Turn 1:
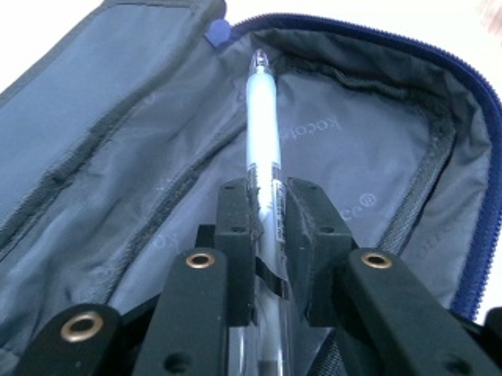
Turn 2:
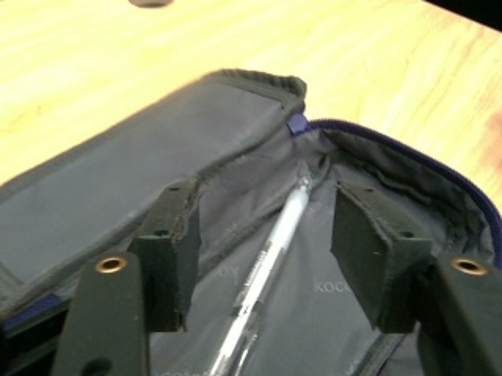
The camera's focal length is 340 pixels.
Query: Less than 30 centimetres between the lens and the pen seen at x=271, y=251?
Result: Yes.
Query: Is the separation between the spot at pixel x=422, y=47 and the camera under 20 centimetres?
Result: No.
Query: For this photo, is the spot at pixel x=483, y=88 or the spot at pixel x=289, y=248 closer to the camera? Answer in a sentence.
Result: In this photo, of the spot at pixel x=483, y=88 and the spot at pixel x=289, y=248, the one closer to the camera is the spot at pixel x=289, y=248.
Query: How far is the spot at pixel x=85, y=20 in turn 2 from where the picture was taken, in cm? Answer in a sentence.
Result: The range from the camera to the spot at pixel x=85, y=20 in turn 2 is 32.7 centimetres.
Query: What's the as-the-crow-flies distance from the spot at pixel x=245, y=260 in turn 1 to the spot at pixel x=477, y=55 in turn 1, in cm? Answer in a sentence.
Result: Going straight from the spot at pixel x=245, y=260 in turn 1 to the spot at pixel x=477, y=55 in turn 1 covers 19.5 centimetres.
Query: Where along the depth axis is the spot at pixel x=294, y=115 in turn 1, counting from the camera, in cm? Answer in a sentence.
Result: As far as I can tell, the spot at pixel x=294, y=115 in turn 1 is 17.0 centimetres from the camera.
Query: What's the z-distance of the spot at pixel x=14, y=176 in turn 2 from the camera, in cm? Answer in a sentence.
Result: The distance from the camera to the spot at pixel x=14, y=176 in turn 2 is 21.0 centimetres.
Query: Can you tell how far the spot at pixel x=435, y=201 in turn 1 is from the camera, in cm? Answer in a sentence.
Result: The distance between the lens and the spot at pixel x=435, y=201 in turn 1 is 12.9 centimetres.
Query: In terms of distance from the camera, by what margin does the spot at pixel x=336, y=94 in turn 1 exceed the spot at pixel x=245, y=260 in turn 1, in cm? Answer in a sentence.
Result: From the camera, the spot at pixel x=336, y=94 in turn 1 is more distant than the spot at pixel x=245, y=260 in turn 1 by 9.1 centimetres.
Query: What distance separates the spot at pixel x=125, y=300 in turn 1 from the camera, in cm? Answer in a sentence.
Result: The estimated depth of the spot at pixel x=125, y=300 in turn 1 from the camera is 13.2 centimetres.
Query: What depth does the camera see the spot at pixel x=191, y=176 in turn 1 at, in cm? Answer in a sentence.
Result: Seen from the camera, the spot at pixel x=191, y=176 in turn 1 lies at a depth of 15.4 centimetres.
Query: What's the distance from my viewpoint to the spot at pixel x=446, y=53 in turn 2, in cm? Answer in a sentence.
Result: The distance between the lens and the spot at pixel x=446, y=53 in turn 2 is 34.9 centimetres.
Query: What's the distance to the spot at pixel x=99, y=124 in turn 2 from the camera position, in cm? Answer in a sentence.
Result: Looking through the camera, the spot at pixel x=99, y=124 in turn 2 is about 24.4 centimetres away.
